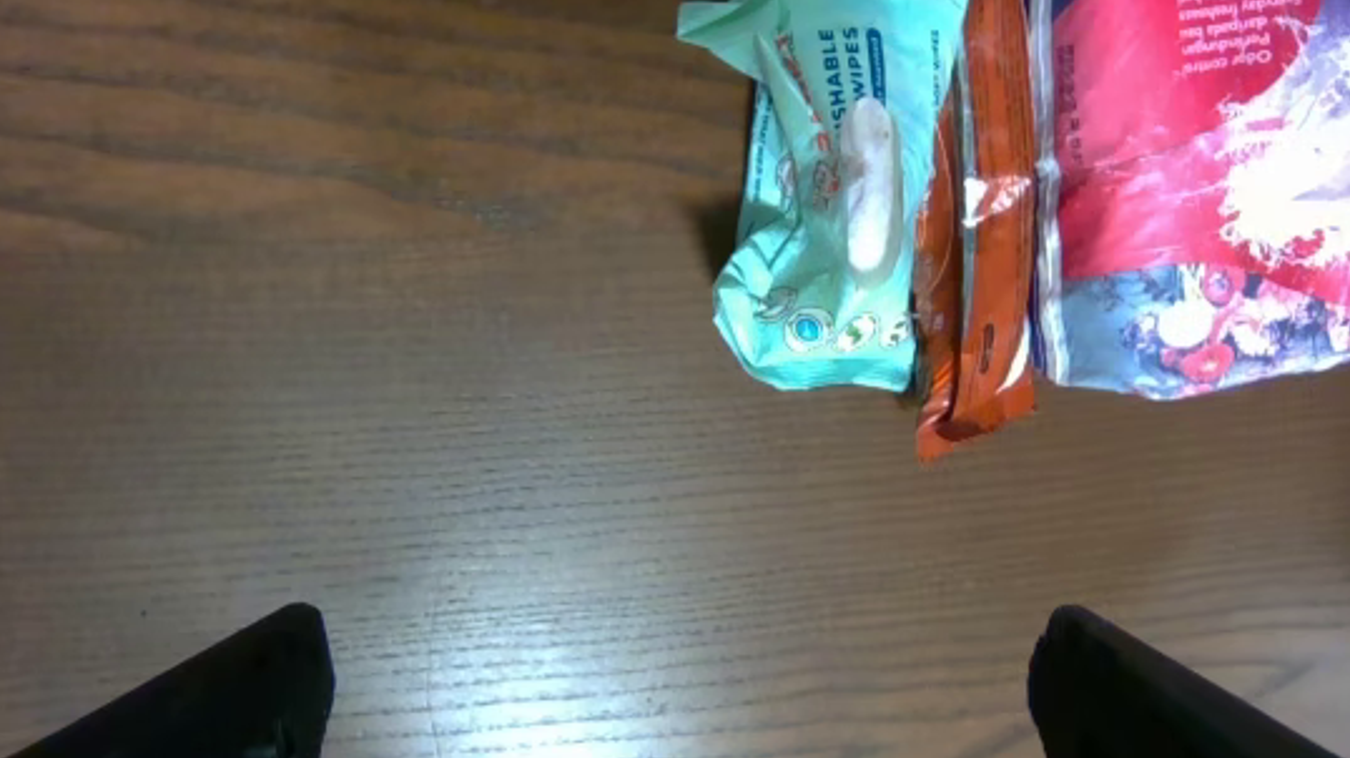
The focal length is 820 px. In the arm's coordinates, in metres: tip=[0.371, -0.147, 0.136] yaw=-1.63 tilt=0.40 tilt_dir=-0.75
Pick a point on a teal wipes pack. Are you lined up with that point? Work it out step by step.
Teal wipes pack: pixel (836, 31)
Going straight down, the gripper lands at: (544, 405)
Gap right in the image ≈ 0.065 m
Gap up in the image ≈ 0.097 m
Image right, in the arm's axes = (cos(yaw), sin(yaw)) = (cos(-1.63), sin(-1.63)) = (-0.059, -0.998)
Image up, in the arm's axes = (-sin(yaw), cos(yaw)) = (0.998, -0.059)
Move = gap right * image right + gap up * image up = 0.065 * (-0.059, -0.998) + 0.097 * (0.998, -0.059) = (0.093, -0.071) m
Goal = tip + move = (0.371, -0.147) + (0.093, -0.071) = (0.464, -0.218) m
Length of the move = sqrt(0.093^2 + (-0.071)^2) = 0.117 m
Lined up (within 0.02 m)? 0.117 >= 0.02, so no
